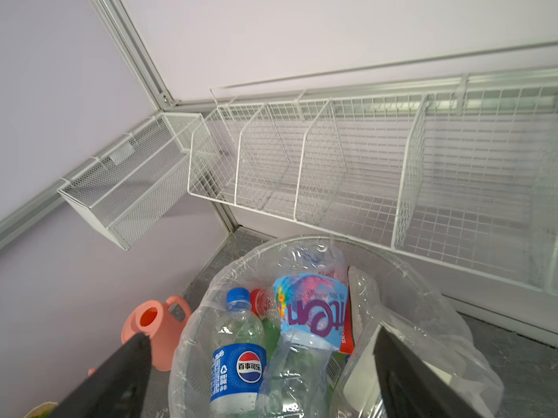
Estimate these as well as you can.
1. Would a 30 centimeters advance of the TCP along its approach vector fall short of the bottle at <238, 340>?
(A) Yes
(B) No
(B) No
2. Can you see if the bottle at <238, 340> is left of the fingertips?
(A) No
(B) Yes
(B) Yes
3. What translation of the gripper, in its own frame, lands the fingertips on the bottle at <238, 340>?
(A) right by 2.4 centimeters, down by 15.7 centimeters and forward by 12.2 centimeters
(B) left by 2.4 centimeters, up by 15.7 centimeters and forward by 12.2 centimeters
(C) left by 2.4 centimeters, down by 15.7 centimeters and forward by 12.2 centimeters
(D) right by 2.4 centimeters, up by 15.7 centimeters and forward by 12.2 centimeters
(C) left by 2.4 centimeters, down by 15.7 centimeters and forward by 12.2 centimeters
